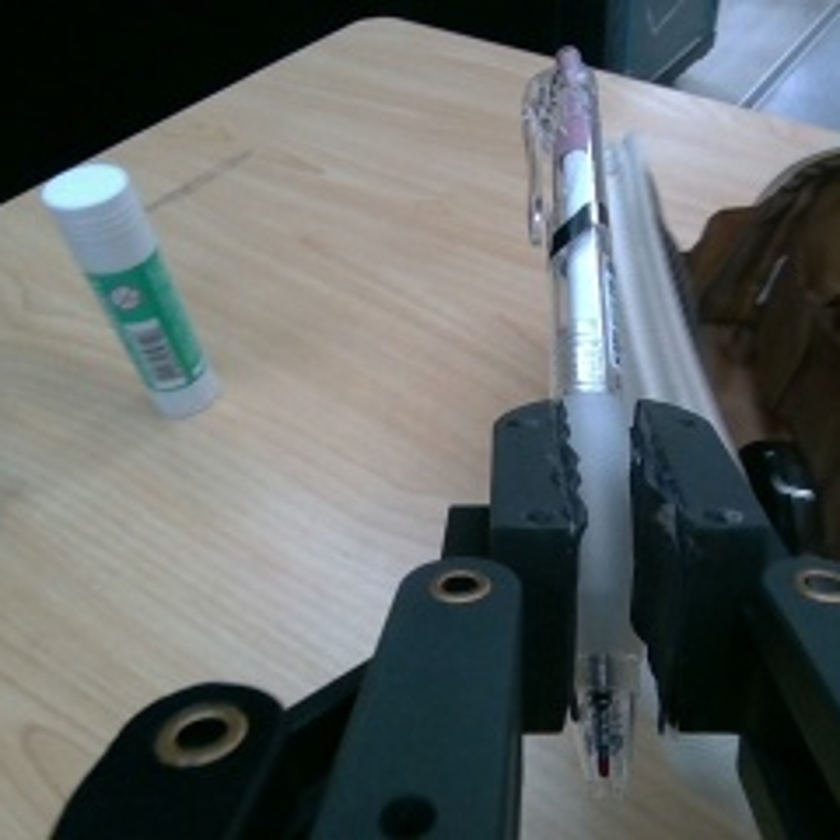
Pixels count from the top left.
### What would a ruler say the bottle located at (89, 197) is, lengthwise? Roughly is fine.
10 cm

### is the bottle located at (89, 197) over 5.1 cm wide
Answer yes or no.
no

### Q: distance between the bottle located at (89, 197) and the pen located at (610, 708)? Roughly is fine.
23 cm

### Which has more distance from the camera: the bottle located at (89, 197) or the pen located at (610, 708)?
the bottle

